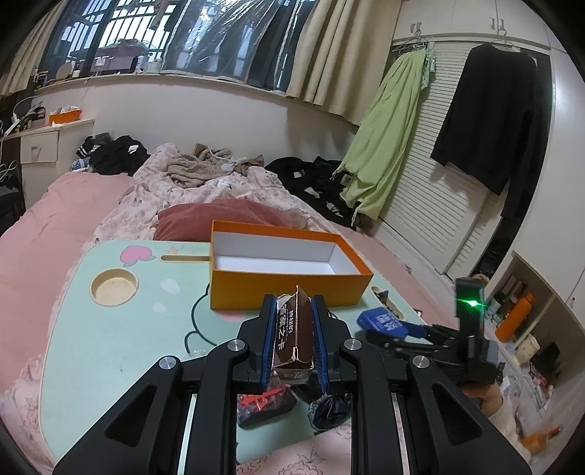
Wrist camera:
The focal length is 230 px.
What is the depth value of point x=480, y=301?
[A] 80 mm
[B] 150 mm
[B]
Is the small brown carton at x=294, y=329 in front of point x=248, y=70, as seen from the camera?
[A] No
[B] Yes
[B]
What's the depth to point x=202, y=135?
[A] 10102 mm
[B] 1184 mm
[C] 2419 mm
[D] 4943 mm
[B]
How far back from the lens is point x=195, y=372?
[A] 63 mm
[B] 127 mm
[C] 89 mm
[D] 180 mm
[A]
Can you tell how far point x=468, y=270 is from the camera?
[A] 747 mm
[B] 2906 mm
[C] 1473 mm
[A]
